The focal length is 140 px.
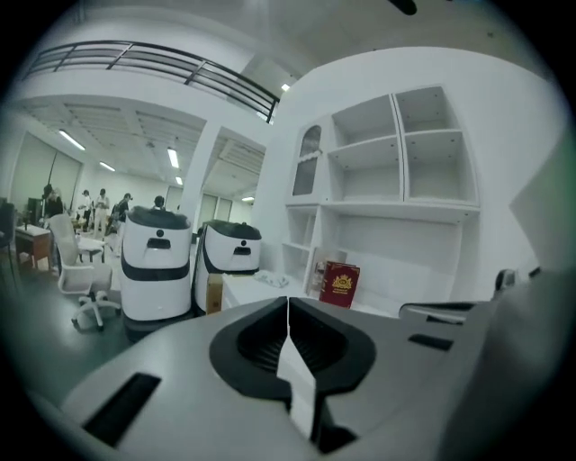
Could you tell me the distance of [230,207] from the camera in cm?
477.0

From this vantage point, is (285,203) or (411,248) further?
(285,203)

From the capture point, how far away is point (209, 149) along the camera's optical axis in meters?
1.546

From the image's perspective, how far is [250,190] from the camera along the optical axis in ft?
13.883

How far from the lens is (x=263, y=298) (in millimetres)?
607

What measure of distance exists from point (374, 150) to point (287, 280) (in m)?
0.911

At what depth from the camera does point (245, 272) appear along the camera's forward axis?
48.59 inches

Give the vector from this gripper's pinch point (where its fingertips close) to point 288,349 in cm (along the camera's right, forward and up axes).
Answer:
(-0.7, 21.0, -29.5)

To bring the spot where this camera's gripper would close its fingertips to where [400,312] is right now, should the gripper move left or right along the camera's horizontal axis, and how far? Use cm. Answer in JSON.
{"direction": "right", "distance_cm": 13.4}

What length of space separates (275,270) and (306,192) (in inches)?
23.47

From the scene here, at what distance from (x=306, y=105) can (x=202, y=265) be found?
2243 mm

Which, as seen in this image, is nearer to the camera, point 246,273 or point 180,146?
point 246,273

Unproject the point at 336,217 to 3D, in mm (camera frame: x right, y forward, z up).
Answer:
(314, 859, 83)

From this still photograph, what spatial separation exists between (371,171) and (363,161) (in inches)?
3.74

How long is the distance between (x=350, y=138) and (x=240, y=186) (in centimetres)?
391.0

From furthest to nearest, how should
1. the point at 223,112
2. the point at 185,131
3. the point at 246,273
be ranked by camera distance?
the point at 185,131
the point at 223,112
the point at 246,273

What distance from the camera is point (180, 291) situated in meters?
0.907

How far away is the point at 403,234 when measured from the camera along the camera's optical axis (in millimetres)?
592

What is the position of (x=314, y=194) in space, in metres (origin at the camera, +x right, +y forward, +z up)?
(0.153, 0.768, 0.210)

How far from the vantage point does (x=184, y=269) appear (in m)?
0.949

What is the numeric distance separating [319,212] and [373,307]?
623mm

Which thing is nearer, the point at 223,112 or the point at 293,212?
the point at 293,212

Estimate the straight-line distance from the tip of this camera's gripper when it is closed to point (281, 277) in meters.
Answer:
0.741

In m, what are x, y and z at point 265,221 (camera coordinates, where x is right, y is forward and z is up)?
(-0.275, 1.660, 0.112)

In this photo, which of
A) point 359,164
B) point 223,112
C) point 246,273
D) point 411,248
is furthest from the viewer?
point 223,112

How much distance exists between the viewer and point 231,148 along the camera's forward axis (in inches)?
92.83

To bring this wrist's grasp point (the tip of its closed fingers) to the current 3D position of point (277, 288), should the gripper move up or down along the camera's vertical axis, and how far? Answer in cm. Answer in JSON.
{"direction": "down", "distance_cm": 28.7}
